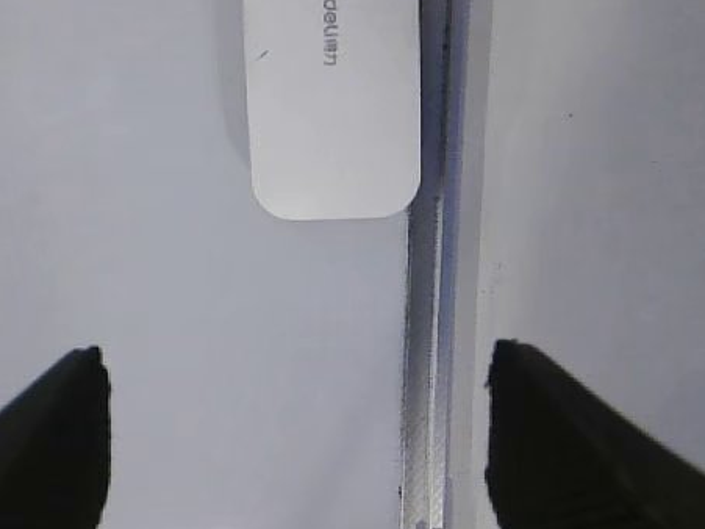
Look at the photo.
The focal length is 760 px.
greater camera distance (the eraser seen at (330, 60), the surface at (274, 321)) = the surface at (274, 321)
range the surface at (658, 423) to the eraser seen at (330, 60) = 7.9 inches
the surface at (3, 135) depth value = 11.8 inches
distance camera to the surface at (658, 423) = 12.9 inches
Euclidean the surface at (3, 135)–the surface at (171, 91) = 2.8 inches
